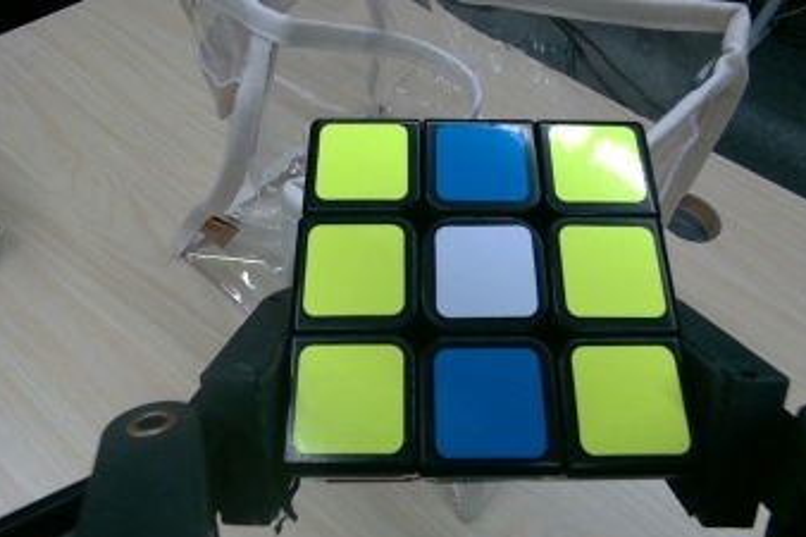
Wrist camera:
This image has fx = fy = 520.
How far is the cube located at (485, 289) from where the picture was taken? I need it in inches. About 3.2 inches
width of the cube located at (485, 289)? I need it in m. About 0.060 meters
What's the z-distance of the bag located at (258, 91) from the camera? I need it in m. About 0.197 meters
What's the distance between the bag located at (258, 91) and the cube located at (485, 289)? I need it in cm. About 15.6 centimeters
